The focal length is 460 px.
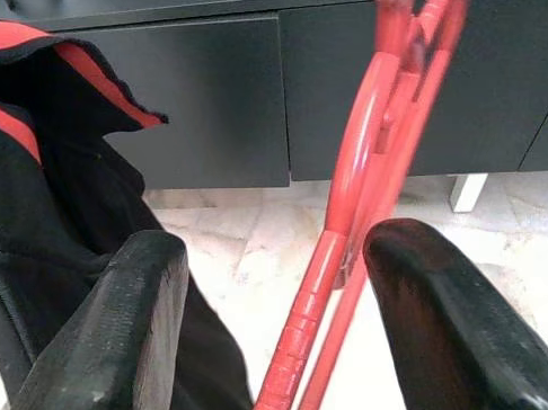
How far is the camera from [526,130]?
0.68 metres

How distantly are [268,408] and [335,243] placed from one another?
0.04 metres

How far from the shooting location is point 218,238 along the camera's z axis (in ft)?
3.26

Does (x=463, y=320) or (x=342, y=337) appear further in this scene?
(x=342, y=337)

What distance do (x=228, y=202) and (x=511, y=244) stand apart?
59.4 cm

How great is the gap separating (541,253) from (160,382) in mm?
989

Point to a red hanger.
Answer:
(358,190)

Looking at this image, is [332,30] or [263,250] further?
[263,250]

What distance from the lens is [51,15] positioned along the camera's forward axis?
0.54m

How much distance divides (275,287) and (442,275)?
85.2cm

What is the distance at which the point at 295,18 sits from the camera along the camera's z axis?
0.54 m

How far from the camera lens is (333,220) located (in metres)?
0.12

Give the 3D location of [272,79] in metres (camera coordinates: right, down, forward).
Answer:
(-0.003, -0.165, 0.605)

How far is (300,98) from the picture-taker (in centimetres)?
63.8

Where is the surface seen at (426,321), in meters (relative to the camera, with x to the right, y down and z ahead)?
(0.024, 0.019, 0.073)

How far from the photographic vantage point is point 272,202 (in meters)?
1.04

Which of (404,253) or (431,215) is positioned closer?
(404,253)

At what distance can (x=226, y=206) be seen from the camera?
104.5 cm
